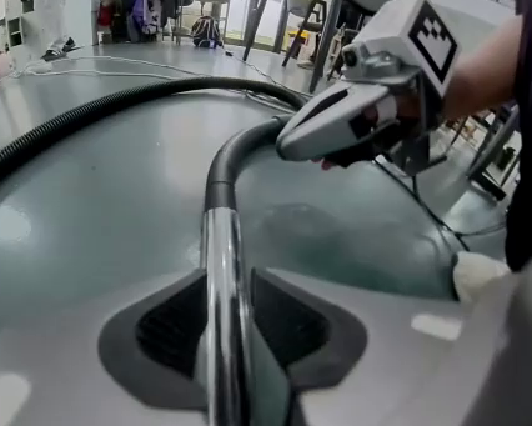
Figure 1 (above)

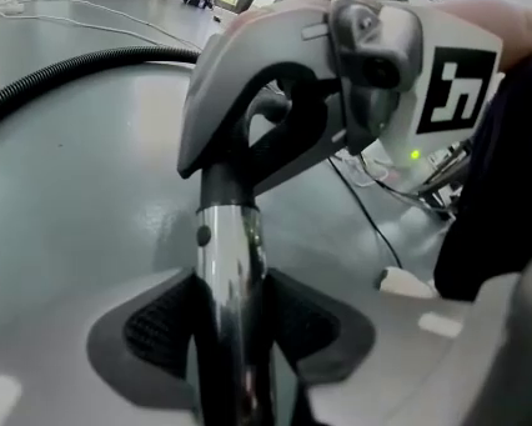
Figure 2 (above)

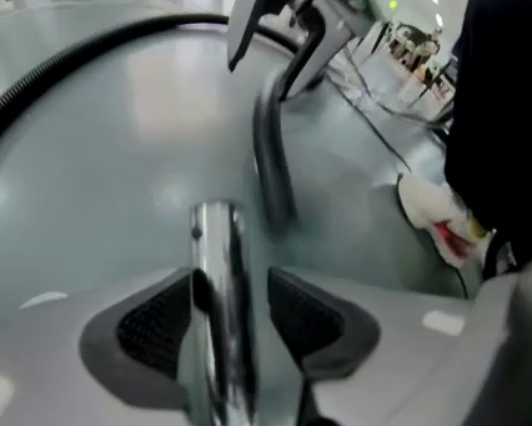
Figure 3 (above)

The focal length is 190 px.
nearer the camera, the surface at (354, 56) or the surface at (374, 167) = surface at (374, 167)
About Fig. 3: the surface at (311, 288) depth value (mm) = 77
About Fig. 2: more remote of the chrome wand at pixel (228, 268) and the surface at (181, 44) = surface at (181, 44)
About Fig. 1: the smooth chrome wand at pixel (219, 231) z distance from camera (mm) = 160
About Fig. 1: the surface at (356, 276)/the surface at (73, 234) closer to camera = surface at (73, 234)
